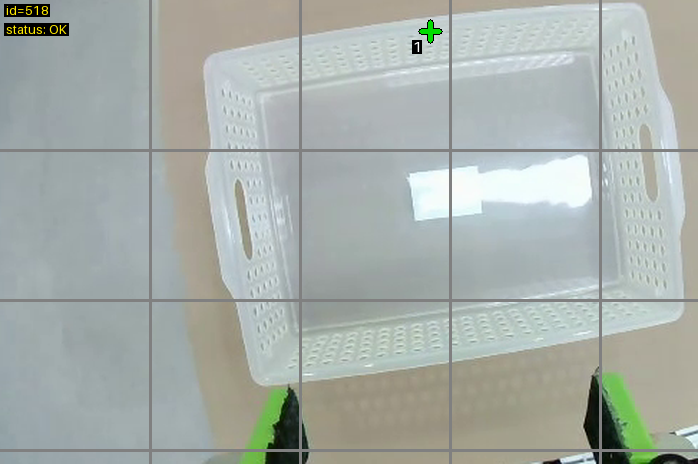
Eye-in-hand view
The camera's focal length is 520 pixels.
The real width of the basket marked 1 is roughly 21cm.
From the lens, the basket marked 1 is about 31cm away.
